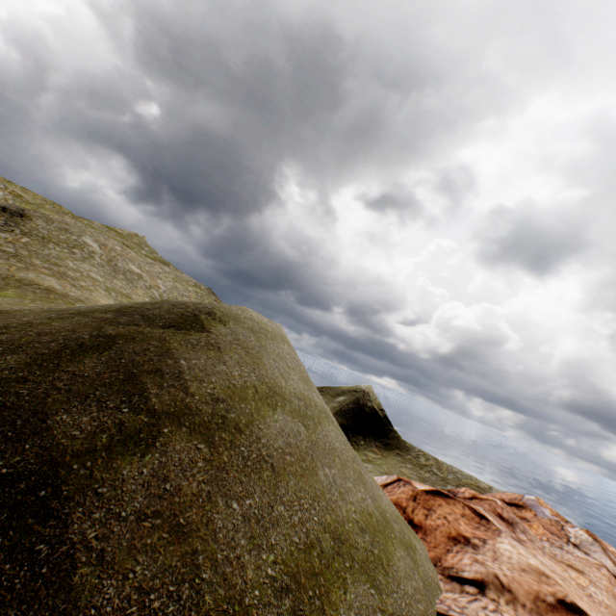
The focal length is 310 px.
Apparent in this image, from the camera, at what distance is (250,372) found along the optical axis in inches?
327

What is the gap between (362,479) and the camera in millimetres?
9227

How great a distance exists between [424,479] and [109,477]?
2389 cm

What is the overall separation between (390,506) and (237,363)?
7.38 meters

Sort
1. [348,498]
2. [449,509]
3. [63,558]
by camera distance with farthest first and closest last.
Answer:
[449,509] > [348,498] > [63,558]

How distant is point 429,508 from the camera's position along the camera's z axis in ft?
41.8

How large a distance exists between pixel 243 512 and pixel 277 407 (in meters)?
2.80

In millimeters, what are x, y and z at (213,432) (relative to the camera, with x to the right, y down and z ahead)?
(-1894, 2490, 6152)

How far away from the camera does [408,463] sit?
80.8 ft

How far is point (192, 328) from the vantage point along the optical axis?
888 cm

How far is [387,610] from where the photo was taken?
20.3 feet

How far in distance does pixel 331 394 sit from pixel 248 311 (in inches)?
841

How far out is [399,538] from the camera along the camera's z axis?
8867 mm

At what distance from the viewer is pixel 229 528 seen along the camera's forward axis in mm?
5004

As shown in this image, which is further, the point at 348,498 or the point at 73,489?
the point at 348,498

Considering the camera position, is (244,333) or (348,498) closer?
(348,498)

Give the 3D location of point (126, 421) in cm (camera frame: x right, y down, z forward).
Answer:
(-330, 206, 561)

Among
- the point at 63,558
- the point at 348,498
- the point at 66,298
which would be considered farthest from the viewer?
the point at 66,298

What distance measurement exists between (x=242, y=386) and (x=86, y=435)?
323cm

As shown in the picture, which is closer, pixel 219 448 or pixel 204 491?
pixel 204 491

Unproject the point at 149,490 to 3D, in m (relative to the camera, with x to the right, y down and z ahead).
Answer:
(-2.49, 2.87, 4.84)

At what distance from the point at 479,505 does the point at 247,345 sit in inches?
525

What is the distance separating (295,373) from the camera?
35.2ft
